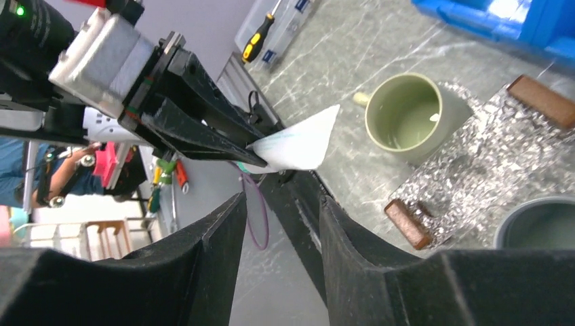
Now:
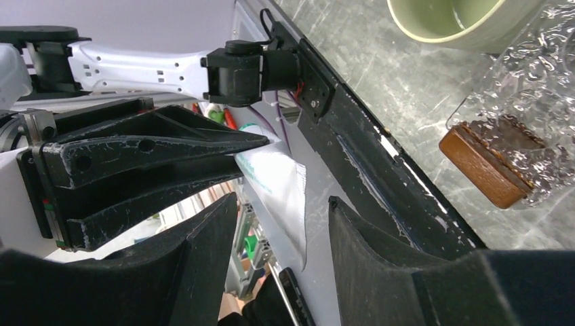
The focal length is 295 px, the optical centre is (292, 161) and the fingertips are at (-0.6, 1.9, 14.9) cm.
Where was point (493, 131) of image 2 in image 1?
[414, 206]
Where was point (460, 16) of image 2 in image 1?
[397, 141]
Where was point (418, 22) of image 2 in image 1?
[378, 135]
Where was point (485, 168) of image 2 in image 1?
[409, 225]
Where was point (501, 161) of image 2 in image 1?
[418, 222]
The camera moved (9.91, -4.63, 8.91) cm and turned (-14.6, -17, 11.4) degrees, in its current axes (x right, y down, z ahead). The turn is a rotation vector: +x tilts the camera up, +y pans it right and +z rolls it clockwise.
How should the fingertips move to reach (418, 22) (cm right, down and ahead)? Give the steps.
Same point in image 1: (378, 135)
Lens distortion: small
Corrected for the turn = (378, 135) rotated by (14.6, 17, -11.4) degrees = (479, 14)
Parallax in x = 479 - 418 = 61 px
Pixels from centre = 479 - 292 = 187 px
Depth = (focal length * move right - pixels from centre * move ahead) / parallax = (295 * 9.91 - 187 * 8.91) / 61 = (2923.45 - 1666.17) / 61 = 1257.28 / 61 = 20.6 cm
Right of the camera = (x - centre x) * depth / focal length = (418 - 292) * 20.6 / 295 = 8.8 cm
Down from the camera = (y - centre y) * depth / focal length = (22 - 161) * 20.6 / 295 = -9.7 cm
Offset = (right, down, depth) - fingertips = (8.8, -9.7, 20.6) - (-0.6, 1.9, 14.9) = (9.4, -11.6, 5.7) cm
Is that point where the fingertips would close? no
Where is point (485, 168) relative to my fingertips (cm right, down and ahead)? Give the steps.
Same point in image 1: (409, 225)
Lens distortion: small
Corrected for the turn = (409, 225) rotated by (14.6, 17, -11.4) degrees = (530, 115)
Parallax in y = 115 - 168 = -53 px
Pixels from centre = 115 - 161 = -46 px
Depth = (focal length * move down - pixels from centre * move ahead) / parallax = (295 * (-4.63) - (-46) * 8.91) / (-53) = (-1365.85 - (-409.86)) / (-53) = -955.99 / (-53) = 18.0 cm
Right of the camera ~ 11.9 cm
Down from the camera ~ 0.4 cm
Offset = (right, down, depth) - fingertips = (11.9, 0.4, 18.0) - (-0.6, 1.9, 14.9) = (12.5, -1.5, 3.1) cm
Is that point where the fingertips would close? no
